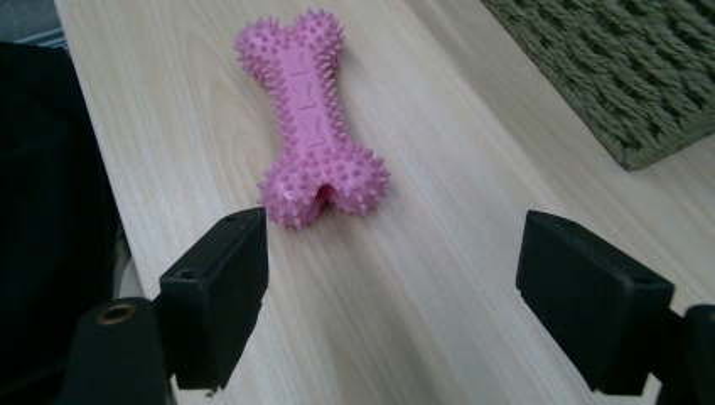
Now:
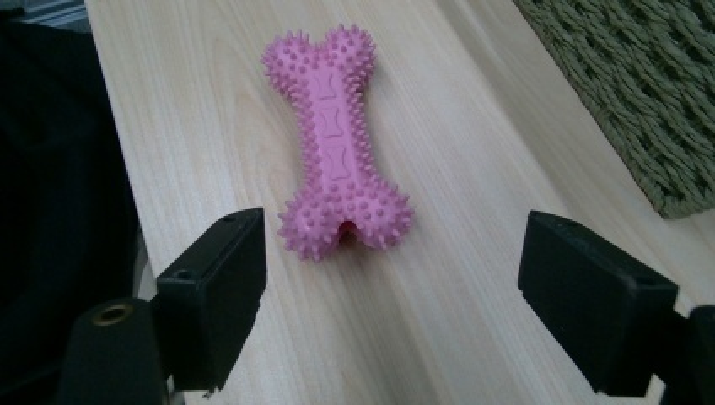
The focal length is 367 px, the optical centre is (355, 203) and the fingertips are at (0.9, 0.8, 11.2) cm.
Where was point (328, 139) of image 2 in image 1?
[302, 110]
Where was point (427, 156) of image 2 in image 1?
[399, 128]
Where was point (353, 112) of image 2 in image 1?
[325, 85]
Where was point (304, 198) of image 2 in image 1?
[281, 166]
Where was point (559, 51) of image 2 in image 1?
[515, 27]
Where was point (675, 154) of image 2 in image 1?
[628, 105]
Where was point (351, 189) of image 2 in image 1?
[327, 154]
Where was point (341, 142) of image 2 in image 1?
[315, 112]
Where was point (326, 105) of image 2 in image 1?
[298, 80]
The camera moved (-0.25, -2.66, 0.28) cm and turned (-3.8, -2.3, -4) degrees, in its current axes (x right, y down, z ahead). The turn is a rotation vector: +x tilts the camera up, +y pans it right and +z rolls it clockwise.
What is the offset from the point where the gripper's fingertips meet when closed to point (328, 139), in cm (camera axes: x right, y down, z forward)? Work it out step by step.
In image 1: (302, 110)
Lens distortion: small
With the camera's turn undone = (302, 110) rotated by (3.8, 2.3, 4) degrees = (324, 81)
Parallax in y = 81 - 139 = -58 px
Pixels from centre = 81 - 203 = -122 px
Depth = (focal length · move down - pixels from centre · move ahead) / parallax = (367 · (-2.66) - (-122) · 0.28) / (-58) = (-976.22 - (-34.16)) / (-58) = -942.06 / (-58) = 16.2 cm
Right of the camera = (x - centre x) · depth / focal length = (328 - 355) · 16.2 / 367 = -1.2 cm
Down from the camera = (y - centre y) · depth / focal length = (139 - 203) · 16.2 / 367 = -2.8 cm
Offset = (right, down, depth) - fingertips = (-1.2, -2.8, 16.2) - (0.9, 0.8, 11.2) = (-2.1, -3.6, 5.0) cm
If I closed now, would that point be between the fingertips? no
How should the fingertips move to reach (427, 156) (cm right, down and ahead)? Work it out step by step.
In image 1: (399, 128)
Lens distortion: small
With the camera's turn undone = (399, 128) rotated by (3.8, 2.3, 4) degrees = (421, 106)
Parallax in y = 106 - 156 = -50 px
Pixels from centre = 106 - 203 = -97 px
Depth = (focal length · move down - pixels from centre · move ahead) / parallax = (367 · (-2.66) - (-97) · 0.28) / (-50) = (-976.22 - (-27.16)) / (-50) = -949.06 / (-50) = 19.0 cm
Right of the camera = (x - centre x) · depth / focal length = (427 - 355) · 19.0 / 367 = 3.7 cm
Down from the camera = (y - centre y) · depth / focal length = (156 - 203) · 19.0 / 367 = -2.4 cm
Offset = (right, down, depth) - fingertips = (3.7, -2.4, 19.0) - (0.9, 0.8, 11.2) = (2.8, -3.2, 7.8) cm
If I closed now, would that point be between the fingertips? no
